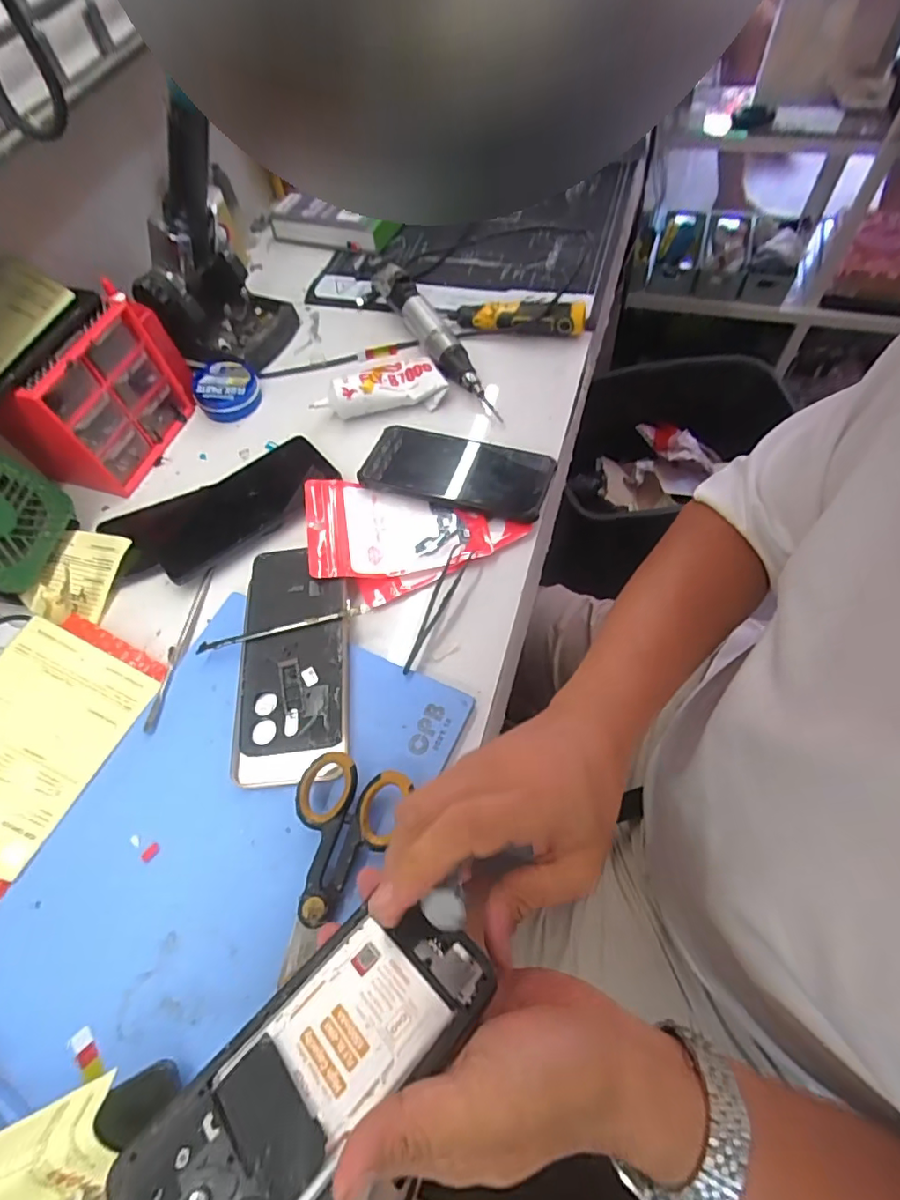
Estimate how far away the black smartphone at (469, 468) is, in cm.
48.2
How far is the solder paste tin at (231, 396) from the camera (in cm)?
55.9
